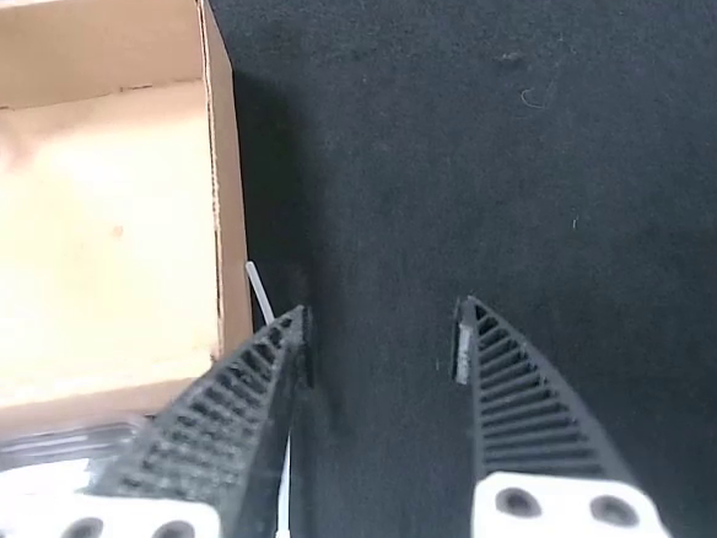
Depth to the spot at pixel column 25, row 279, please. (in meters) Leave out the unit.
0.212
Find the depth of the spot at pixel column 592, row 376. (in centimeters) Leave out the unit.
18.5
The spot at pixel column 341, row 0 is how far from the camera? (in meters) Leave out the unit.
0.257
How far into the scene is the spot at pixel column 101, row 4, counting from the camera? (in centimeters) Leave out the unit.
19.5
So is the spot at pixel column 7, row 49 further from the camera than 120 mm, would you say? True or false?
true
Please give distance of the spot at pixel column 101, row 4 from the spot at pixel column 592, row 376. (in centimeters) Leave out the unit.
21.2
